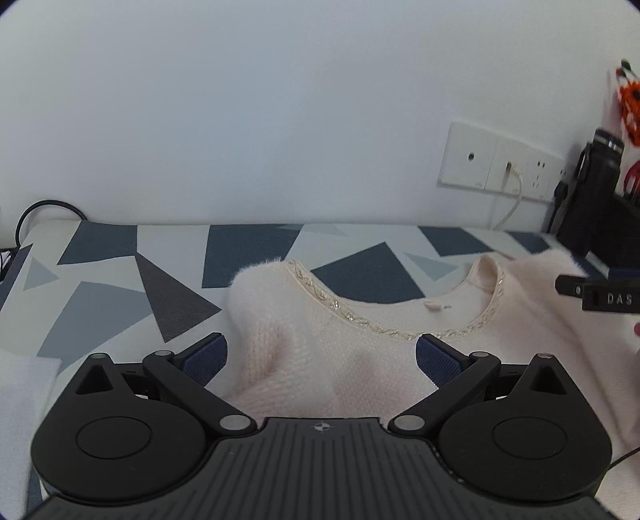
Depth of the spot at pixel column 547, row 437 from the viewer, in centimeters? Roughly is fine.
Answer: Approx. 4 cm.
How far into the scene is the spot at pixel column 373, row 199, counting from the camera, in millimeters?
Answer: Approx. 368 mm.
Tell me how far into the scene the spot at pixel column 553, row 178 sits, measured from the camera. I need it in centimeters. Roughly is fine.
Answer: Approx. 40 cm.
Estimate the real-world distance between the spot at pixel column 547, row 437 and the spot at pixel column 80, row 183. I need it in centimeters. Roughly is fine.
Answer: Approx. 44 cm.
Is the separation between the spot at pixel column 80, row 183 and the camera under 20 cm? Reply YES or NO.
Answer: NO.
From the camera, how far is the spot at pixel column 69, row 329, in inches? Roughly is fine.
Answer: Approx. 7 in.
